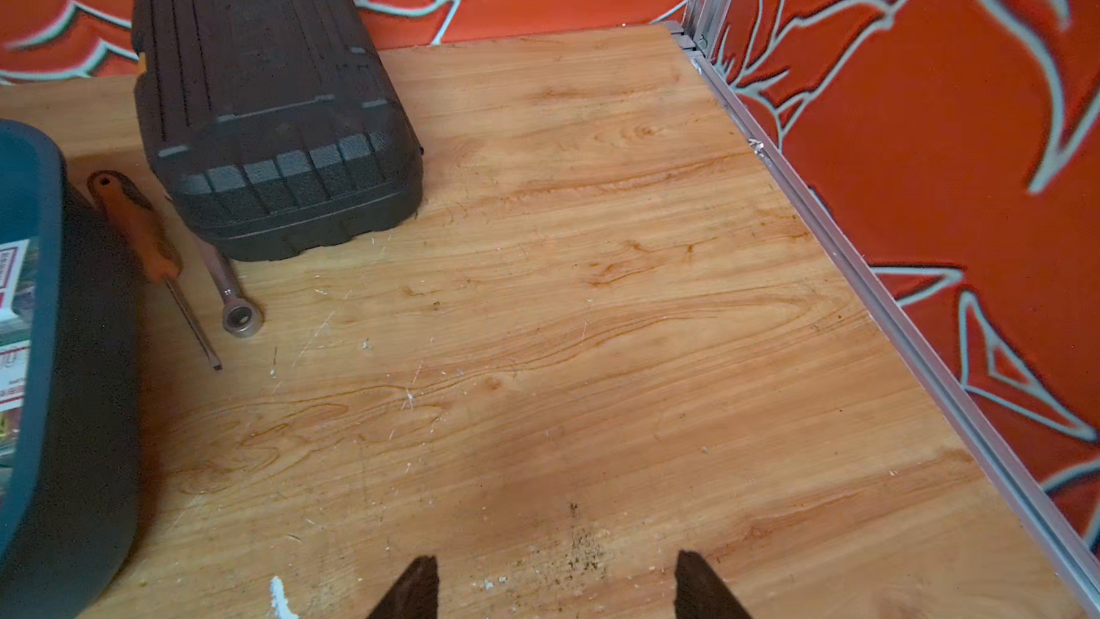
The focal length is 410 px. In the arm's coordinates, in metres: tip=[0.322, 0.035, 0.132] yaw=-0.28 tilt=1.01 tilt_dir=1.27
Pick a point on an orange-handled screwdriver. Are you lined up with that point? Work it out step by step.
Orange-handled screwdriver: at (125, 208)
Going straight down, the gripper lands at: (551, 595)
Gap right in the image ~ -0.270 m
Gap up in the image ~ 0.191 m
Image right, in the arm's axes = (cos(yaw), sin(yaw)) = (cos(-0.28), sin(-0.28)) = (0.961, -0.276)
Image up, in the arm's axes = (-sin(yaw), cos(yaw)) = (0.276, 0.961)
Move = gap right * image right + gap up * image up = -0.270 * (0.961, -0.276) + 0.191 * (0.276, 0.961) = (-0.207, 0.258) m
Target = tip + move = (0.322, 0.035) + (-0.207, 0.258) = (0.115, 0.293) m
Length of the move = sqrt((-0.207)**2 + 0.258**2) = 0.331 m
Lined up (within 0.02 m)? 0.331 >= 0.02, so no
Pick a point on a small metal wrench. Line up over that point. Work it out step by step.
Small metal wrench: at (238, 317)
Going straight down, the gripper lands at: (551, 595)
Gap right in the image ~ -0.191 m
Gap up in the image ~ 0.132 m
Image right, in the arm's axes = (cos(yaw), sin(yaw)) = (cos(-0.28), sin(-0.28)) = (0.961, -0.276)
Image up, in the arm's axes = (-sin(yaw), cos(yaw)) = (0.276, 0.961)
Move = gap right * image right + gap up * image up = -0.191 * (0.961, -0.276) + 0.132 * (0.276, 0.961) = (-0.147, 0.180) m
Target = tip + move = (0.322, 0.035) + (-0.147, 0.180) = (0.175, 0.215) m
Length of the move = sqrt((-0.147)**2 + 0.180**2) = 0.232 m
Lined up before moving (within 0.02 m)? 0.232 >= 0.02, so no
